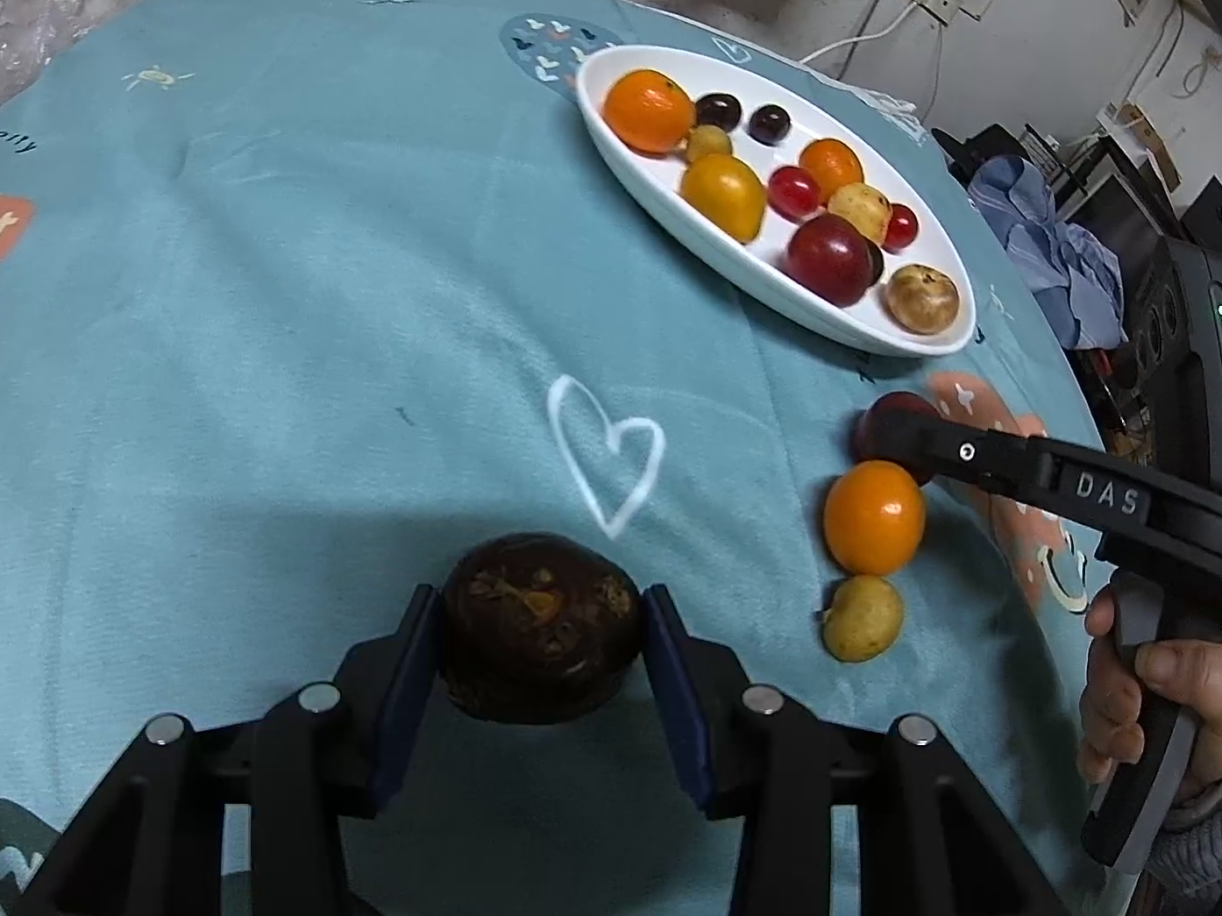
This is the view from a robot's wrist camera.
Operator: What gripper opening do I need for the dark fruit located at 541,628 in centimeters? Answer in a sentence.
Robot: The breadth of the dark fruit located at 541,628 is about 4.2 centimeters.
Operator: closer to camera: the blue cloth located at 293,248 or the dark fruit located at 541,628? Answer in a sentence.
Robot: Of the blue cloth located at 293,248 and the dark fruit located at 541,628, the camera is closer to the dark fruit.
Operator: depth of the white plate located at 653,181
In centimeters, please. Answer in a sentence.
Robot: Looking through the camera, the white plate located at 653,181 is about 17.9 centimeters away.
